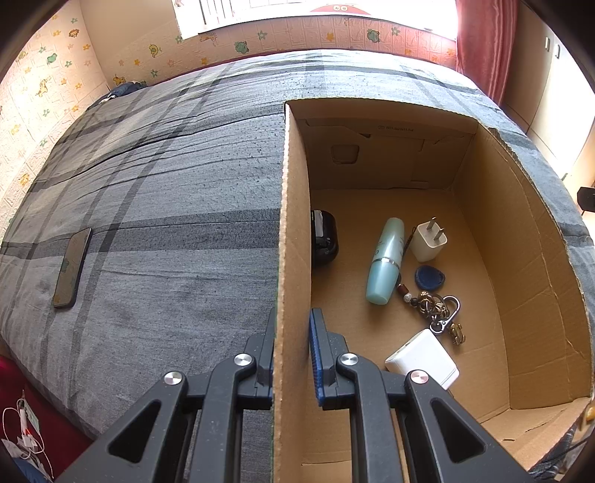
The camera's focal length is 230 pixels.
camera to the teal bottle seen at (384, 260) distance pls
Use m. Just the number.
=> 0.182
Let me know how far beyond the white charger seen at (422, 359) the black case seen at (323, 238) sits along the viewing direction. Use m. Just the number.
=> 0.055
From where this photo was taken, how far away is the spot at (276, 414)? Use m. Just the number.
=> 0.062
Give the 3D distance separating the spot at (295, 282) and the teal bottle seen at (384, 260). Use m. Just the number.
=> 0.110
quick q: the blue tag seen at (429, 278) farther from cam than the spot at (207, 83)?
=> no
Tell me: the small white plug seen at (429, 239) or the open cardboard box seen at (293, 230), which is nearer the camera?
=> open cardboard box
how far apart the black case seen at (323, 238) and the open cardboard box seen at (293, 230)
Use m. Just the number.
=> 0.086
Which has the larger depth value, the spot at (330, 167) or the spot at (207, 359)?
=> spot at (330, 167)
